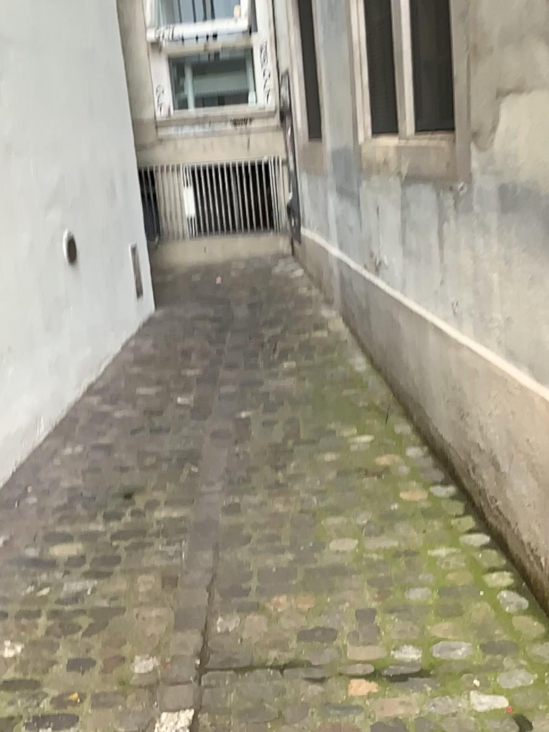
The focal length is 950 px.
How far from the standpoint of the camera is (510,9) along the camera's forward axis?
2.28 metres

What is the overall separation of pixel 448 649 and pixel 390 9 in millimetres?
2613

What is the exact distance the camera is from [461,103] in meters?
2.83

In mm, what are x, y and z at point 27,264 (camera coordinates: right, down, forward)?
(-1025, -421, 3950)

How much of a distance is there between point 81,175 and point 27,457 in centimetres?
169

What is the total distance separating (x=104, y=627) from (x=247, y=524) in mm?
661

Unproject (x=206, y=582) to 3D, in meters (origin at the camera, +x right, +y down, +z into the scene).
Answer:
(-0.20, 0.63, 2.78)

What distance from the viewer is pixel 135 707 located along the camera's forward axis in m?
2.26

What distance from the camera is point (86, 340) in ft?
15.3

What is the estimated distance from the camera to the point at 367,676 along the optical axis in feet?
7.53

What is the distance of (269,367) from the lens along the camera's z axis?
4.56 meters

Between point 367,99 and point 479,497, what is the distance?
2.06 m

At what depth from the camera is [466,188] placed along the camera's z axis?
2845 millimetres

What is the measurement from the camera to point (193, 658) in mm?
2429

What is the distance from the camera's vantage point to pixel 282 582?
274 cm

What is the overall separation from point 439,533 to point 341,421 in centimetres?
102

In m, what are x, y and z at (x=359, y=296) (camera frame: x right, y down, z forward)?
(0.42, -0.35, 4.77)
